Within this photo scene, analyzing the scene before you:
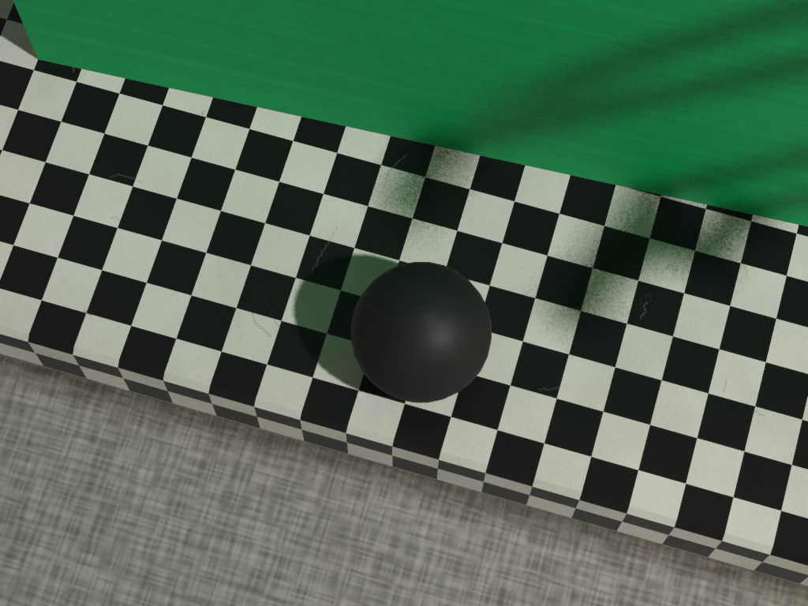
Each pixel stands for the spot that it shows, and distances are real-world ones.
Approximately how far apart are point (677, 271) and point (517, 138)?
63mm

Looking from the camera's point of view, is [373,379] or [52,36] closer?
[373,379]

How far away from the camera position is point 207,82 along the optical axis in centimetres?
55.7

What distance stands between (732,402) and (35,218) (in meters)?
0.22

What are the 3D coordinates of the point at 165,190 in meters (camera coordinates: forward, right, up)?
(0.557, -0.073, 0.034)

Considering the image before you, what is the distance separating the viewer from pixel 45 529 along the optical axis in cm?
128.7

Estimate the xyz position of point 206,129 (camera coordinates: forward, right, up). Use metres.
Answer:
(0.563, -0.061, 0.054)

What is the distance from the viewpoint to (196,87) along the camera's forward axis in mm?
562

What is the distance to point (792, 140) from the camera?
0.50 m

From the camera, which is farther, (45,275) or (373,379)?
(45,275)

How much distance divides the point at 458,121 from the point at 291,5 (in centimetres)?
7.1

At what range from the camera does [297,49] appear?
0.52 metres

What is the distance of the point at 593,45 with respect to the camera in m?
0.48

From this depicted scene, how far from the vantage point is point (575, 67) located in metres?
0.49

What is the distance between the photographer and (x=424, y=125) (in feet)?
1.80

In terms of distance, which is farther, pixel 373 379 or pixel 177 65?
pixel 177 65

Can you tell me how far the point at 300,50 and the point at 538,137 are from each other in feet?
0.25

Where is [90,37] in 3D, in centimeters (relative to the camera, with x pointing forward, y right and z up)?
(54.6, -9.4, 8.0)

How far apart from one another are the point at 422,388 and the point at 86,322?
0.353 ft

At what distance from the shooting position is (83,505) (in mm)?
1293

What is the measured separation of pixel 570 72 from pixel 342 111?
3.47 inches
